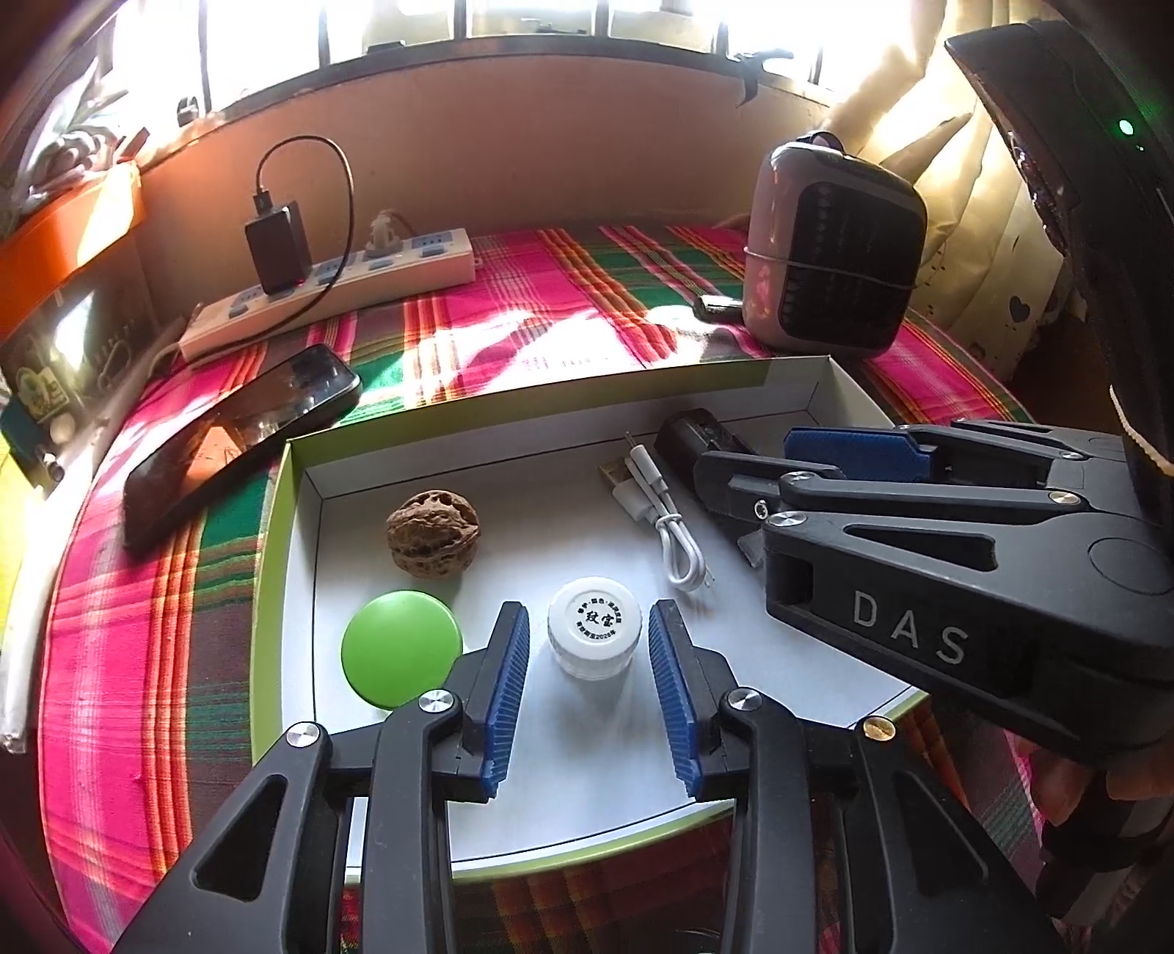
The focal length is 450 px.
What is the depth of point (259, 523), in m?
0.160
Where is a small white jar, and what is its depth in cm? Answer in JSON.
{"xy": [594, 635], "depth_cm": 12.0}
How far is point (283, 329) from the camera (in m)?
0.266
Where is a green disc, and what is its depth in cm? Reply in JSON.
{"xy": [402, 649], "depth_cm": 10.1}
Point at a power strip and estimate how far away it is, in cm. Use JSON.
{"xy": [337, 296], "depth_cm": 26.9}
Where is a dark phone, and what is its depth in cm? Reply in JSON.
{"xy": [235, 439], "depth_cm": 17.8}
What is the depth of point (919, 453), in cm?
10.9
